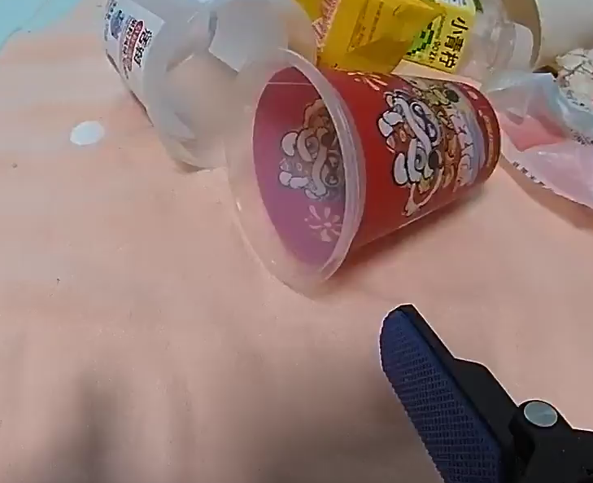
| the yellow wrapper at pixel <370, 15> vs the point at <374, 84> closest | the point at <374, 84> |
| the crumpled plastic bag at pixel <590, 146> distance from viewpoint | 25.7 cm |
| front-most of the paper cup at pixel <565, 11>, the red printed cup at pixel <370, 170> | the red printed cup |
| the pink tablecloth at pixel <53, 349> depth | 17.4 cm |
